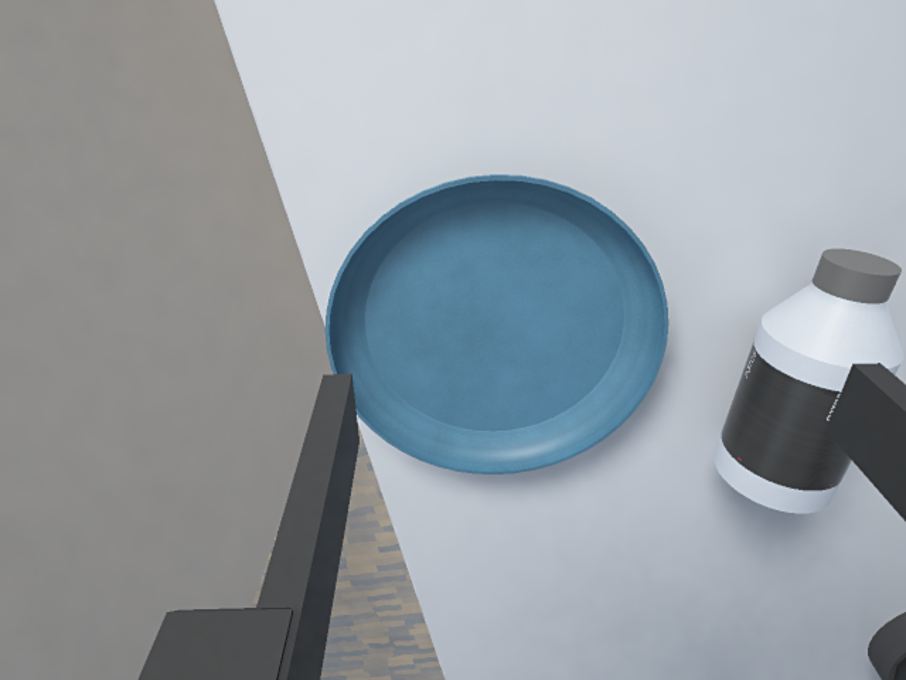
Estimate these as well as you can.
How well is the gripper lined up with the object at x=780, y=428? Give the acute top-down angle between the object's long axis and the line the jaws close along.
86 degrees
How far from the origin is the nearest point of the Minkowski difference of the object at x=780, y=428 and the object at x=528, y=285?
4.1 centimeters
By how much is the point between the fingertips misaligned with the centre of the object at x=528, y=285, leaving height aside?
7.2 centimeters
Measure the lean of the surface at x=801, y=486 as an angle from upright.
83 degrees
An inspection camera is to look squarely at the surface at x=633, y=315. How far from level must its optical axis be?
60 degrees
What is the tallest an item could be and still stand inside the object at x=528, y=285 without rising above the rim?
1.7 centimeters
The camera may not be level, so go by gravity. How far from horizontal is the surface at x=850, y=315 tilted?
40 degrees
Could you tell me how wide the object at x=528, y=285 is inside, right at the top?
16.2 centimeters
